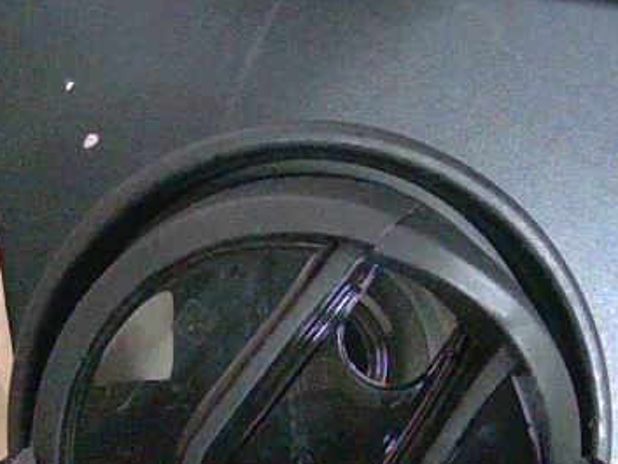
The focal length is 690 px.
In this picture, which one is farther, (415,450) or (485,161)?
(485,161)

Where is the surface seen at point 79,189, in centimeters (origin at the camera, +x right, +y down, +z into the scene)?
(-6.6, -1.2, 19.8)

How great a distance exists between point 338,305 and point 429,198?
0.84 inches

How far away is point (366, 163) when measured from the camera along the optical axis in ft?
0.319

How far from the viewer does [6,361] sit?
19.2 centimetres

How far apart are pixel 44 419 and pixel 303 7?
0.148 metres

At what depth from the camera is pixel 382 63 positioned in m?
0.200

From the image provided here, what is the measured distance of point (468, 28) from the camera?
0.200 meters

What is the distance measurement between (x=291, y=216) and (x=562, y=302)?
42mm

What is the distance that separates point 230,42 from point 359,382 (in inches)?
5.37

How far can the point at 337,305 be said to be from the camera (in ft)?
0.278

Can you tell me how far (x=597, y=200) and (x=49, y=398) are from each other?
16.2cm

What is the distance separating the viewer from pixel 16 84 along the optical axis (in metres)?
0.200

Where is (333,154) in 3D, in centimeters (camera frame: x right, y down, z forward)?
(0.3, -1.1, 9.6)

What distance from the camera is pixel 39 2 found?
20.2cm

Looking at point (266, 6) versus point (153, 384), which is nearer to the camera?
point (153, 384)

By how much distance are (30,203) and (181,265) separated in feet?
0.428

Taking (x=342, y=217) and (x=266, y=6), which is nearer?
(x=342, y=217)

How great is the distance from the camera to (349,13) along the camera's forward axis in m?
0.201

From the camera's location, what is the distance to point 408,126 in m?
0.199

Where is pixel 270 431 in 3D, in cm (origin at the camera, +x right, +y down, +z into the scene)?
(-0.5, 2.7, 9.1)
